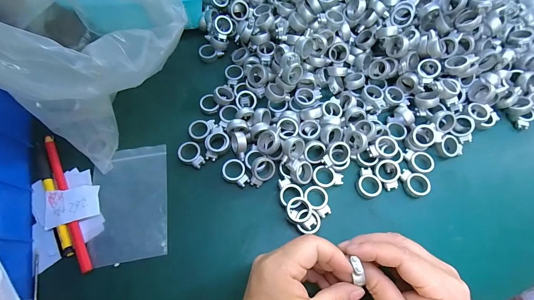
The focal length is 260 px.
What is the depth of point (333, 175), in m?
0.286
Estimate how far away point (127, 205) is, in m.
0.277
